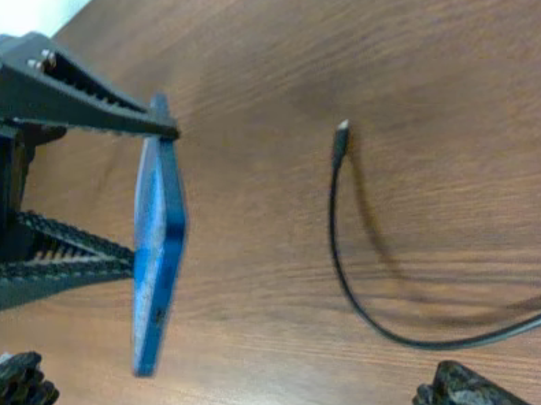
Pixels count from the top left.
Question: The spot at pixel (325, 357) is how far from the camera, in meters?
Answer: 0.283

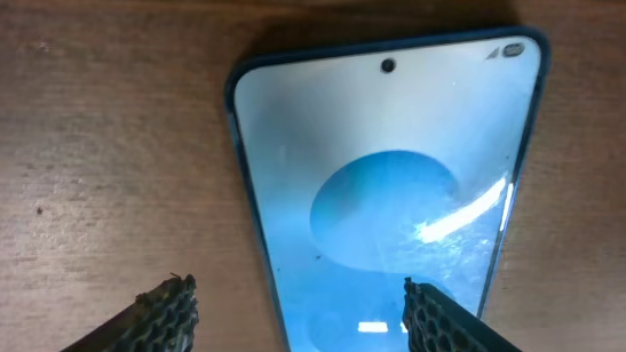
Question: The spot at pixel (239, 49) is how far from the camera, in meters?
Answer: 0.088

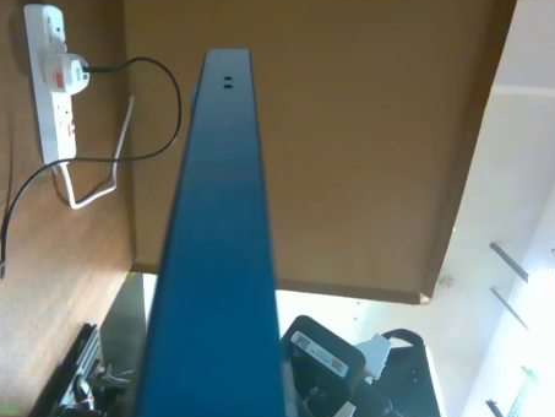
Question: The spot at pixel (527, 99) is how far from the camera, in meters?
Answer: 2.349

